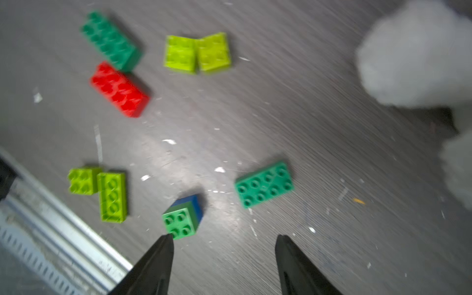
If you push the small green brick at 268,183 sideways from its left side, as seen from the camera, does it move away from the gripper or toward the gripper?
Away from the gripper
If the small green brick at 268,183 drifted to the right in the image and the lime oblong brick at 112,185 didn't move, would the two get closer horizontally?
No
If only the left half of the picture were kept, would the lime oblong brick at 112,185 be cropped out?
No
